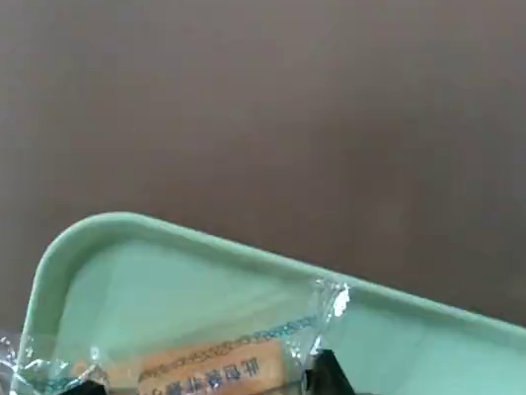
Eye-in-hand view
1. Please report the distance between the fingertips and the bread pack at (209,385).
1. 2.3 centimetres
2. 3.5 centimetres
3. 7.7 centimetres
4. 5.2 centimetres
1.
